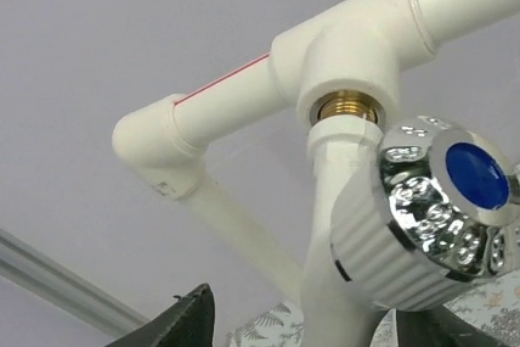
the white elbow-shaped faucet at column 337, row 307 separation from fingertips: 3.4 centimeters.
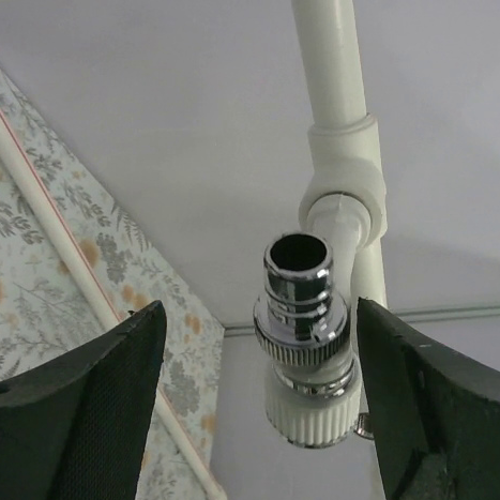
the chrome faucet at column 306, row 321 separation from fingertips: 4.0 centimeters.
